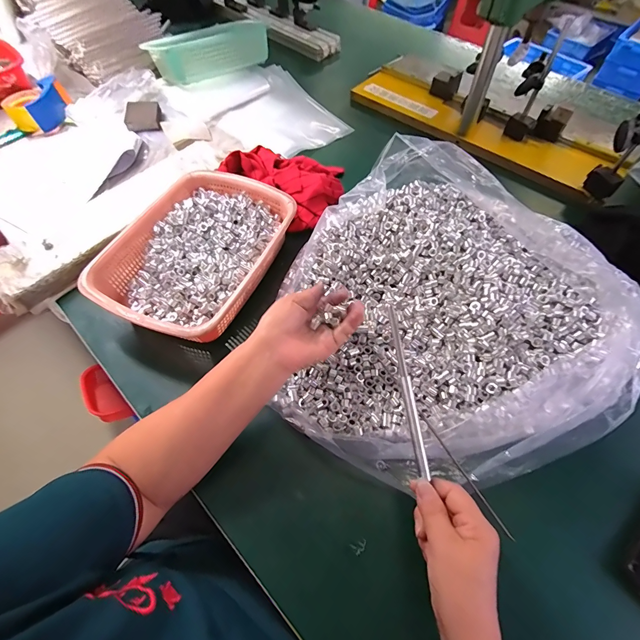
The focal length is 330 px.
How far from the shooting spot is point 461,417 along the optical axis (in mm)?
382

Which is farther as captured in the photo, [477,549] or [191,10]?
[191,10]

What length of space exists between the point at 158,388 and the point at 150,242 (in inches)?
8.89

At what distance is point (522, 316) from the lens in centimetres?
42.6

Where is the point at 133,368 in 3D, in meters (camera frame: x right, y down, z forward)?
(-0.258, 0.068, 0.460)

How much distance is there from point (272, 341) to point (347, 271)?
205 millimetres

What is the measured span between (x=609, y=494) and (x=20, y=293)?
0.829 meters

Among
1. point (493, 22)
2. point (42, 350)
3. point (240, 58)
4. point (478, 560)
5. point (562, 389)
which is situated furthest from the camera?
point (42, 350)

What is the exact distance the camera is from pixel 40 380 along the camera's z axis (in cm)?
148.3

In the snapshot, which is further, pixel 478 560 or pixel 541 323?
pixel 541 323

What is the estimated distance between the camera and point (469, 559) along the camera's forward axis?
0.283 m

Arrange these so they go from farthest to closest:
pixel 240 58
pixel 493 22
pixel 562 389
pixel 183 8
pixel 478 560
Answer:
1. pixel 183 8
2. pixel 240 58
3. pixel 493 22
4. pixel 562 389
5. pixel 478 560

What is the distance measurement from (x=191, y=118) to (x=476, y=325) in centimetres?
75.2

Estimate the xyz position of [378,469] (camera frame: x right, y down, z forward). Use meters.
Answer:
(0.069, 0.176, 0.390)

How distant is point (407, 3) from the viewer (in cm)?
202.7

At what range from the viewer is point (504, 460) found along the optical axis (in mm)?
348

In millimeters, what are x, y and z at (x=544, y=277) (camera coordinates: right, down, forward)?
(316, -60, 468)

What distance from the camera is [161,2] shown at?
1077 mm

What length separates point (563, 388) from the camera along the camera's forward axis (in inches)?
15.42

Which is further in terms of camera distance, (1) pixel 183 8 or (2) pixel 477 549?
(1) pixel 183 8

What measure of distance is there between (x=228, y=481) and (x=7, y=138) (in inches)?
34.32

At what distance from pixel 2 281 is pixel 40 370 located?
1265 mm

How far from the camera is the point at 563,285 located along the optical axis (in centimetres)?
45.2
